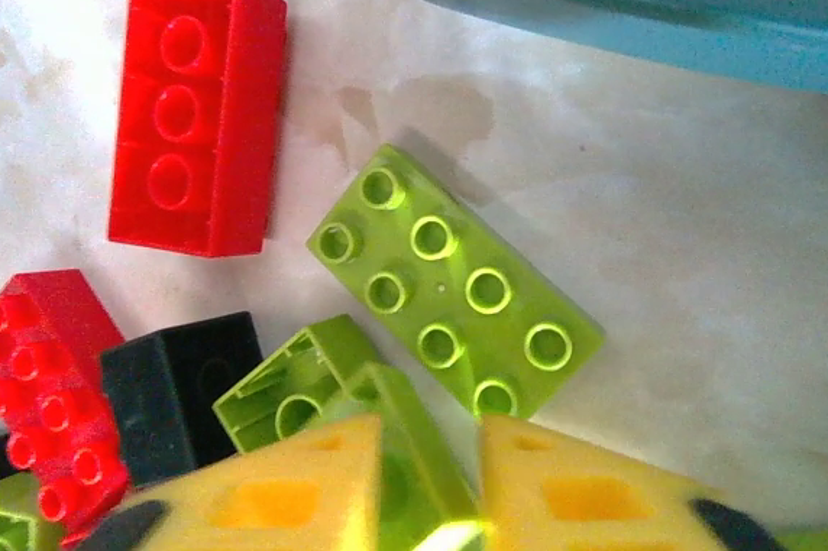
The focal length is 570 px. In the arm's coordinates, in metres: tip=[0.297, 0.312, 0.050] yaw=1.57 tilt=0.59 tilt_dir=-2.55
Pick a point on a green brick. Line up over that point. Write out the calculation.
Green brick: pixel (7, 532)
Going straight down, the gripper lands at: (431, 442)
Error right in the picture: about -0.128 m
Error up in the picture: about -0.044 m
Picture right, in the arm's axes = (cos(yaw), sin(yaw)) = (cos(1.57), sin(1.57)) = (0.001, 1.000)
Picture up, in the arm's axes = (-sin(yaw), cos(yaw)) = (-1.000, 0.001)
Move = error right * picture right + error up * picture up = -0.128 * (0.001, 1.000) + (-0.044) * (-1.000, 0.001) = (0.044, -0.128) m
Target = tip + move = (0.297, 0.312) + (0.044, -0.128) = (0.341, 0.184) m
Length of the move = sqrt(0.044^2 + (-0.128)^2) = 0.135 m
Lined up already (within 0.02 m)? 0.135 >= 0.02, so no
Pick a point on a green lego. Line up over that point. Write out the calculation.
Green lego: pixel (466, 304)
Going straight down, the gripper lands at: (431, 442)
Error right in the picture: about -0.002 m
Error up in the picture: about 0.020 m
Picture right, in the arm's axes = (cos(yaw), sin(yaw)) = (cos(1.57), sin(1.57)) = (0.001, 1.000)
Picture up, in the arm's axes = (-sin(yaw), cos(yaw)) = (-1.000, 0.001)
Move = error right * picture right + error up * picture up = -0.002 * (0.001, 1.000) + 0.020 * (-1.000, 0.001) = (-0.020, -0.002) m
Target = tip + move = (0.297, 0.312) + (-0.020, -0.002) = (0.277, 0.310) m
Length of the move = sqrt((-0.020)^2 + (-0.002)^2) = 0.02010 m
Lined up already (within 0.02 m)? 0.02010 >= 0.02, so no
